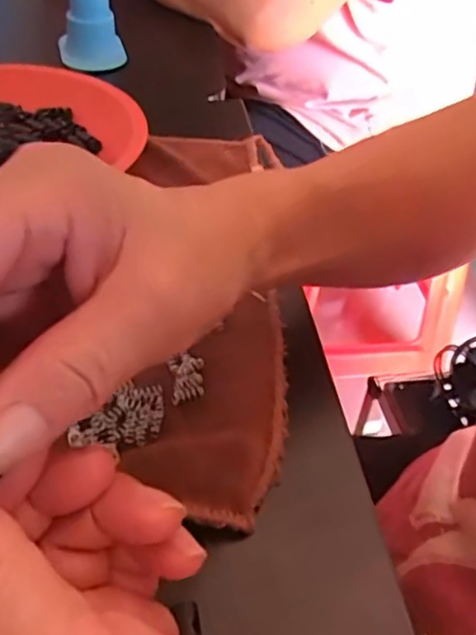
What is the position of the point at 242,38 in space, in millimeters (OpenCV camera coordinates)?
(4, -269, 616)

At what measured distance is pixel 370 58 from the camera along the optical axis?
0.784 m

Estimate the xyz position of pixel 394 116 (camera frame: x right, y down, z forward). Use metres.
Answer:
(0.196, -0.253, 0.821)

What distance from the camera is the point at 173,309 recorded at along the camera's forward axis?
6.86 inches

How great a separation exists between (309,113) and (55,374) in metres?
0.743

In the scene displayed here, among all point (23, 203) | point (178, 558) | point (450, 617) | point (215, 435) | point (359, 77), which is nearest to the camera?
point (23, 203)

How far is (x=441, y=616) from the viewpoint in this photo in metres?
0.307

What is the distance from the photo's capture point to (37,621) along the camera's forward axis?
0.132 metres

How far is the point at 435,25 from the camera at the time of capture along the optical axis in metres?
0.787

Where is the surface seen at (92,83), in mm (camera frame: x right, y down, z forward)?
(-102, -164, 447)

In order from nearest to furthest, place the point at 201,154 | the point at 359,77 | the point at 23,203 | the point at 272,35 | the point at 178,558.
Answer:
the point at 23,203 < the point at 178,558 < the point at 201,154 < the point at 272,35 < the point at 359,77

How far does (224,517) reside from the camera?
247mm

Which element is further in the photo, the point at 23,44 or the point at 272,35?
the point at 23,44

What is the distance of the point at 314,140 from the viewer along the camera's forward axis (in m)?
0.846

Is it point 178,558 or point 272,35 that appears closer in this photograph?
point 178,558

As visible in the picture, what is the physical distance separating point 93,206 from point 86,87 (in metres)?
0.315

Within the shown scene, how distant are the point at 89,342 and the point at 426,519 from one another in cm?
26.0

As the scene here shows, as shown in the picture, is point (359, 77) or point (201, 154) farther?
point (359, 77)

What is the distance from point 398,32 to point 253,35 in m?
0.243

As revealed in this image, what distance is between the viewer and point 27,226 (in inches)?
6.12

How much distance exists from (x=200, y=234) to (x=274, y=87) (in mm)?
709

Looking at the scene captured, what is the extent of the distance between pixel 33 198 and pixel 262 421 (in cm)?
15.6

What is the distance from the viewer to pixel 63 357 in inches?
6.39
